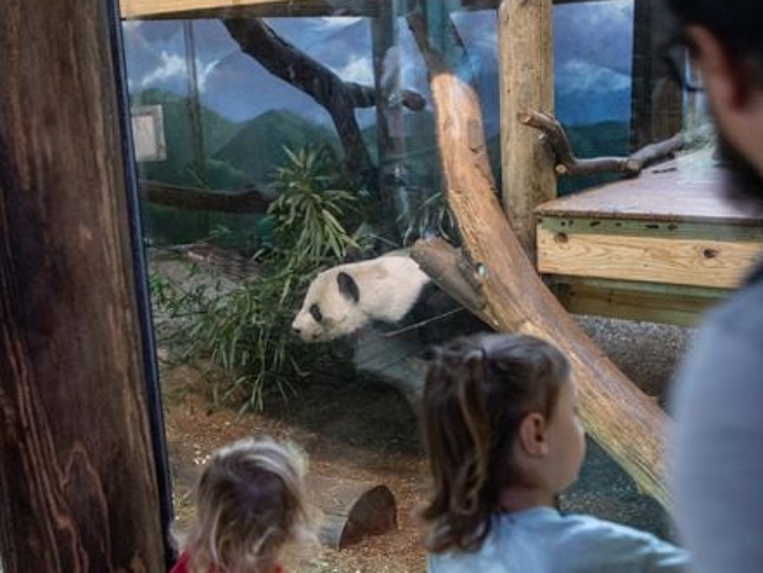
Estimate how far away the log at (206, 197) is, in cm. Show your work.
Opposite edges: (139, 191), (274, 199)
Actual size ~ 28.3 cm
Apparent size = sqrt((274 - 139)**2 + (199 - 191)**2) = 135 px
Focal length ~ 1030 px
Depth = focal length * actual size / apparent size = 1030 * 28.3 / 135 = 215.9 cm
